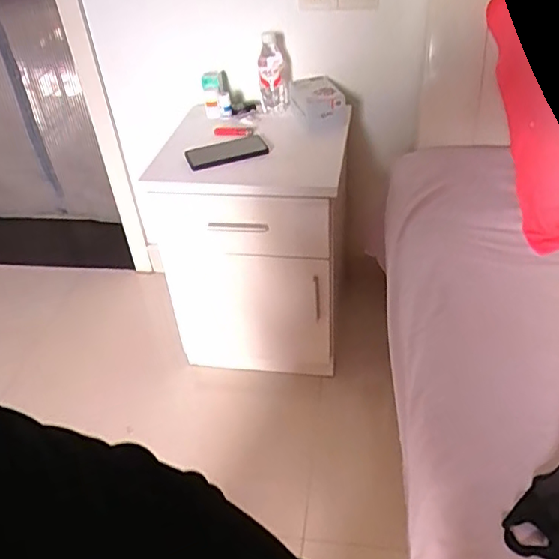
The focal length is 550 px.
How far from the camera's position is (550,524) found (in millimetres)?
574

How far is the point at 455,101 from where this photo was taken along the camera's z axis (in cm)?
113.7

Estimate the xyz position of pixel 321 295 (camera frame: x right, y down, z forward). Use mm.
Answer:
(90, 35, 1200)

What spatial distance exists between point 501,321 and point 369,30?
77.4cm

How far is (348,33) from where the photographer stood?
125.8 centimetres

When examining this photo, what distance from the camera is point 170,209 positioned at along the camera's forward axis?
1092 millimetres

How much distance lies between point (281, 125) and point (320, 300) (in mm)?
397

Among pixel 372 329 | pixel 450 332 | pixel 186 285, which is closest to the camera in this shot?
pixel 450 332

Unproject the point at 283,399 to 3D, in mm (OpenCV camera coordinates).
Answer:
(10, 298, 1370)

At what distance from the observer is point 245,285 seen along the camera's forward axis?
122.7 centimetres

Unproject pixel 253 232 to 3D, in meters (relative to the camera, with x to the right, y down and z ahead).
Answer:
(-0.051, -0.093, 1.101)

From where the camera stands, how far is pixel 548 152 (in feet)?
3.100

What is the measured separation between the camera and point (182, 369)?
4.776 ft

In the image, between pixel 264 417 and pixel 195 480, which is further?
pixel 264 417

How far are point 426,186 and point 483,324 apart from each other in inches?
13.99

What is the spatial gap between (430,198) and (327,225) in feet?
0.658

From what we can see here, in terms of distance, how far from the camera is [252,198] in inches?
40.97

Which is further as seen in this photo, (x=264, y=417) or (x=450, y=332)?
(x=264, y=417)

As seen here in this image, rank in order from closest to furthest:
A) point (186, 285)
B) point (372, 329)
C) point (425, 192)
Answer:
point (425, 192) < point (186, 285) < point (372, 329)

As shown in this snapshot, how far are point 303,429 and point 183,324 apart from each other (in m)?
0.398

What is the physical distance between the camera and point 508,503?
598 mm

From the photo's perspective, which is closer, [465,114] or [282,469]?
[465,114]

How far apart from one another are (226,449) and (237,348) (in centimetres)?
26.0
